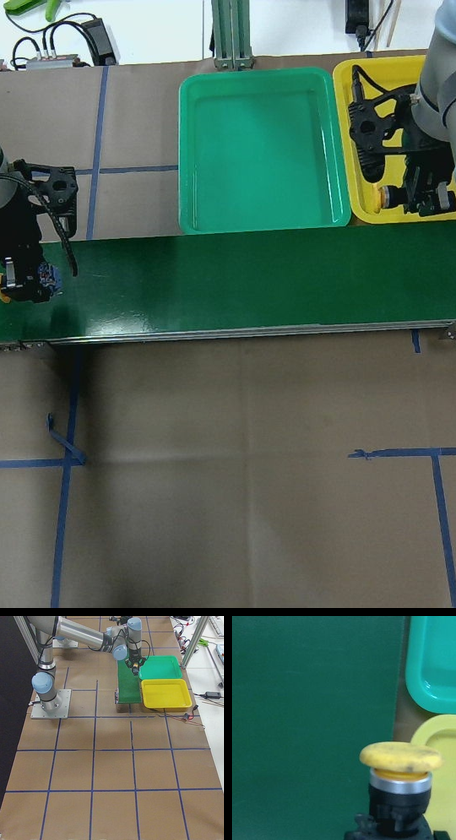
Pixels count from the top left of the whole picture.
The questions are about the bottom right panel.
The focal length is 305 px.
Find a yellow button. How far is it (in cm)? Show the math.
Pixel: (401, 757)
Edges: (360, 754), (442, 761)
Size in pixels = sqrt((442 - 360)^2 + (761 - 754)^2) = 82 px
Physical size ≈ 4.1 cm
Distance = focal length * physical size / size in pixels = 305 * 4.1 / 82 = 15.2 cm
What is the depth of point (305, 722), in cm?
22.7
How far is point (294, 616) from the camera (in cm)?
21.0
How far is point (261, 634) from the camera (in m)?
0.21
